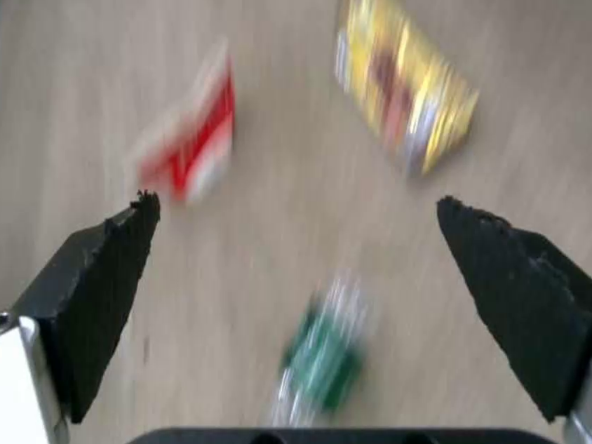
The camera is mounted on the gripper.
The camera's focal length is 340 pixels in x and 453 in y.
Question: What's the depth to the red-and-white carton? Use a full sentence.
Answer: The distance from the camera to the red-and-white carton is 17.4 inches.

Question: what length is the yellow wrapper
Use a full sentence.
Answer: In the real world, the longest dimension of the yellow wrapper is about 7.6 inches.

Question: The yellow wrapper from the red-and-white carton, distance? Use a full sentence.
Answer: The actual distance between the yellow wrapper and the red-and-white carton is close to 10.1 inches.

